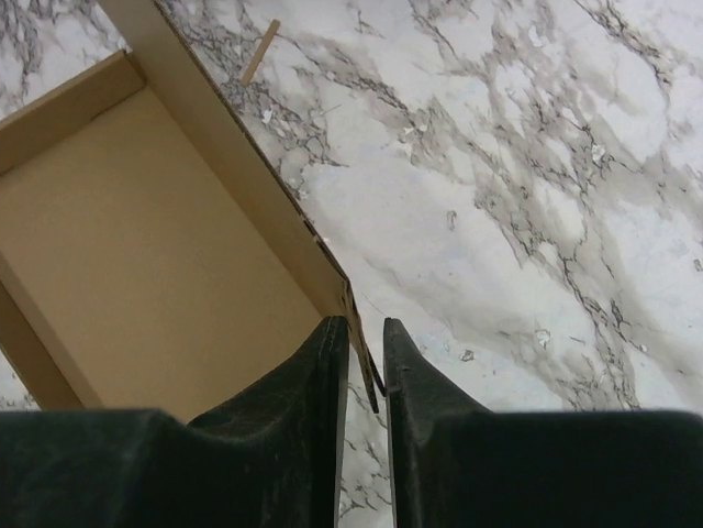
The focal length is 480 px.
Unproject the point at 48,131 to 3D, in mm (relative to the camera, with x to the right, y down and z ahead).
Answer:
(-170, -75, 279)

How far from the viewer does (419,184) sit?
284 millimetres

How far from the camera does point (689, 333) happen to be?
26.5 centimetres

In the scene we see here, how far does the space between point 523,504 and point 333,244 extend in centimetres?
25.3

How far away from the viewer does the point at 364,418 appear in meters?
0.259

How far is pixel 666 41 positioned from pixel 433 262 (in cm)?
22.0

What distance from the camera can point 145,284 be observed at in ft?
0.892

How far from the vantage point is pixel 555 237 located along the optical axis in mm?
277

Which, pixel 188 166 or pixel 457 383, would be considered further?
pixel 188 166

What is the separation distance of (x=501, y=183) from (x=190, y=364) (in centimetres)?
20.7

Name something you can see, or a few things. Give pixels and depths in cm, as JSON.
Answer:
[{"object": "marble table", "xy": [595, 165], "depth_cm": 28.5}, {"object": "paper box", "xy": [132, 254], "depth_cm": 27.5}]

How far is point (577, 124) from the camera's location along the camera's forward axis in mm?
291

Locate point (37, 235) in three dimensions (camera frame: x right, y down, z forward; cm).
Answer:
(-17.6, -1.6, 27.8)

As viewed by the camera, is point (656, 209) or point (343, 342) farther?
point (656, 209)

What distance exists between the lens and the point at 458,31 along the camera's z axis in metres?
0.304

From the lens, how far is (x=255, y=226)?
0.275 metres

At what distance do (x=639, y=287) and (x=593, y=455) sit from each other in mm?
286

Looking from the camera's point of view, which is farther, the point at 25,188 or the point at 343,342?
the point at 25,188
